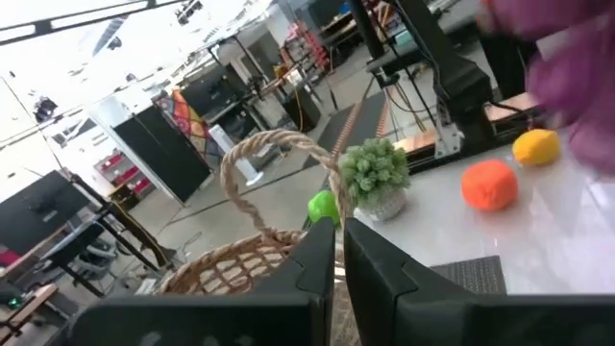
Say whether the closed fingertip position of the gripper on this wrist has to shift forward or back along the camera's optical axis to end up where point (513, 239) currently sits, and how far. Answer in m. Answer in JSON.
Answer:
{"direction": "forward", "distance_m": 0.298}

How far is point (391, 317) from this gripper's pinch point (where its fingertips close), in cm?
5.1

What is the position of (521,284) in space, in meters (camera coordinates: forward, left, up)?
(0.357, -0.245, -0.126)

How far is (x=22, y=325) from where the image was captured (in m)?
2.011

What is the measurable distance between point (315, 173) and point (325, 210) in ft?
8.212

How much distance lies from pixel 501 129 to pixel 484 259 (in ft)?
0.989

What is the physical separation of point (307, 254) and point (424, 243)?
0.464 metres

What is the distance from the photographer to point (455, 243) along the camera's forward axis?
1.505 ft

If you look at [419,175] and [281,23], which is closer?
[419,175]

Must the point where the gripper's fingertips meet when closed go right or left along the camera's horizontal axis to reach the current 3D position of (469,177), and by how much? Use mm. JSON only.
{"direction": "right", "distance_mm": 232}

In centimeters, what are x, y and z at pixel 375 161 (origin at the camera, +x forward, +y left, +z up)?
(54.4, -11.3, 2.4)

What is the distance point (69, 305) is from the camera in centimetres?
241.9

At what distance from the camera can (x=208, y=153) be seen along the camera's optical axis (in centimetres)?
531.0

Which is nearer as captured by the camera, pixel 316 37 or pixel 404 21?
pixel 404 21

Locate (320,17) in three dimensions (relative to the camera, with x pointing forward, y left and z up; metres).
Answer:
(5.001, -0.165, 2.550)

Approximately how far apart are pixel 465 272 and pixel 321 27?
5.248 m

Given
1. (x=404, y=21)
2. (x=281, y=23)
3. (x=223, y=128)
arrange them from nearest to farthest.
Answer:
(x=404, y=21) < (x=223, y=128) < (x=281, y=23)

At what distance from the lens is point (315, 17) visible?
4993mm

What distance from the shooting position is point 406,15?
0.535 meters

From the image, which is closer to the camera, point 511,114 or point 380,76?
point 511,114

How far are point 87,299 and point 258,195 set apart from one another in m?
1.875

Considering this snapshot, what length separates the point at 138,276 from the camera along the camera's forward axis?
3.168 metres

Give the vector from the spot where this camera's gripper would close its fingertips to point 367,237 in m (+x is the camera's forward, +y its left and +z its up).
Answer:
(-0.024, -0.006, 0.002)

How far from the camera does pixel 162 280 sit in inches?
115.55

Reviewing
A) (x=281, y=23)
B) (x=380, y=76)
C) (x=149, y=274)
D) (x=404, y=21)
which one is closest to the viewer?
(x=404, y=21)

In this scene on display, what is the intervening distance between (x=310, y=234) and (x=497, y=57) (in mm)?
998

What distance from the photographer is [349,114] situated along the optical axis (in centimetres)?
388.8
